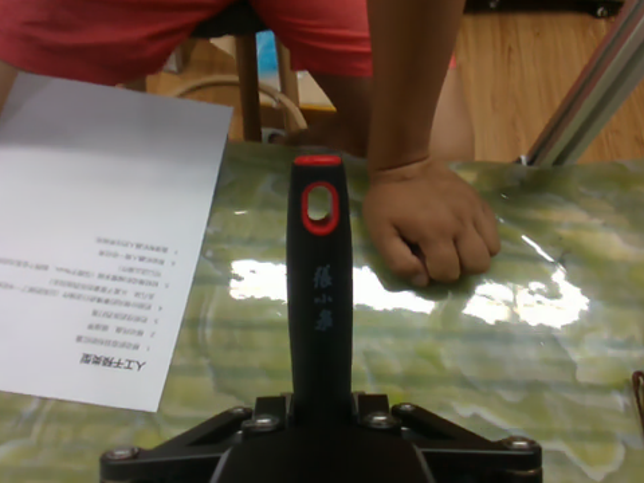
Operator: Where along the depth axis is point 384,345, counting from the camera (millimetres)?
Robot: 513 millimetres.
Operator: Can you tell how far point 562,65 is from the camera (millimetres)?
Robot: 1851 millimetres.
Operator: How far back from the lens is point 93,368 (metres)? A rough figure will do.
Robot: 0.48 metres.
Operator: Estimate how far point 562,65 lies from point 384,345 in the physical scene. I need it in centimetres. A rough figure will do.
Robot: 163 centimetres.
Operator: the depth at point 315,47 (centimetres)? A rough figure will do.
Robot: 72 centimetres.
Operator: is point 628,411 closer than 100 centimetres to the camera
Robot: Yes.
